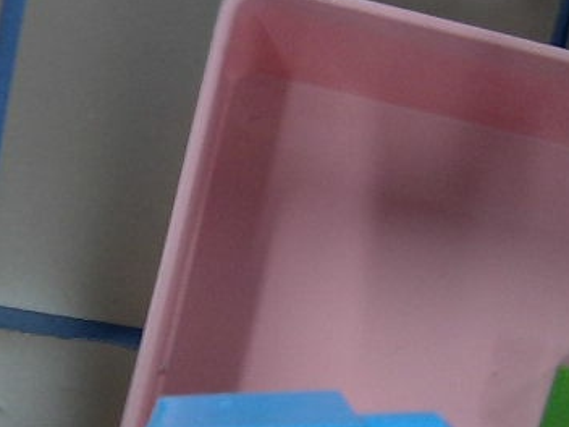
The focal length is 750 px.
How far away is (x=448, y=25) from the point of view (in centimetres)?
24.4

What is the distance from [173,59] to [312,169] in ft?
0.260

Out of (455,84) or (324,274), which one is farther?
(324,274)

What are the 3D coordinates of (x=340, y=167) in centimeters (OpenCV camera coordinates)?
(2.5, -2.1, 34.4)

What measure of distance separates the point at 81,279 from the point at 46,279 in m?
0.016

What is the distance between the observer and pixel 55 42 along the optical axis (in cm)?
33.1

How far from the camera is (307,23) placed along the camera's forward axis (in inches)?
10.31

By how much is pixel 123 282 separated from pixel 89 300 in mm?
17

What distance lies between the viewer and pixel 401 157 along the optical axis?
348mm

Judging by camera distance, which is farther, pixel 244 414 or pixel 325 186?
pixel 325 186

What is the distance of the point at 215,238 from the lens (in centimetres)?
33.7

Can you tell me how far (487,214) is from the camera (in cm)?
35.3

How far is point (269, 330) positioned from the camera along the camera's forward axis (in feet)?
1.116

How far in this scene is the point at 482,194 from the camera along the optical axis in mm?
352

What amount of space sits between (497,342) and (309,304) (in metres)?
0.091

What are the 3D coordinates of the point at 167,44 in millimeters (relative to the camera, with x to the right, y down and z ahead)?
(-52, -75, 336)

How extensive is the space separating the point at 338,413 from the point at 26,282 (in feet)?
0.766

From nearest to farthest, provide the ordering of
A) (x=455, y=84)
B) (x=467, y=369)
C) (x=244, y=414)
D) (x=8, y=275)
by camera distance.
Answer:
(x=244, y=414) < (x=455, y=84) < (x=8, y=275) < (x=467, y=369)

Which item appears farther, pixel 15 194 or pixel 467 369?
pixel 467 369

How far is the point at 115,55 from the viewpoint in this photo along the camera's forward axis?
0.334 meters

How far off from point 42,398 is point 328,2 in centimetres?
21.4

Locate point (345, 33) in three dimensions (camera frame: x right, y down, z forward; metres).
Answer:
(0.021, -0.062, 0.264)

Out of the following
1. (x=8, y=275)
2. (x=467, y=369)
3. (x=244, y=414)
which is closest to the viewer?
(x=244, y=414)
